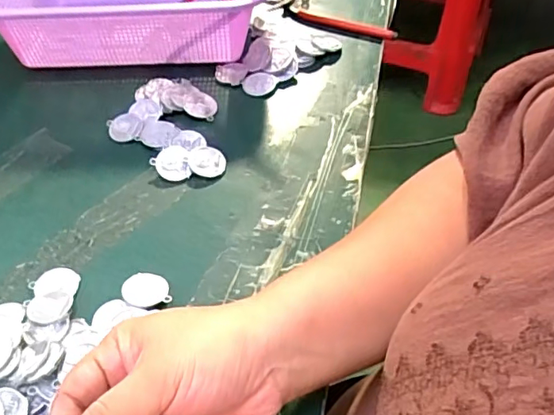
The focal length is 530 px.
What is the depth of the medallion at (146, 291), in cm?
34.7
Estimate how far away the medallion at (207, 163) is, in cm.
41.7
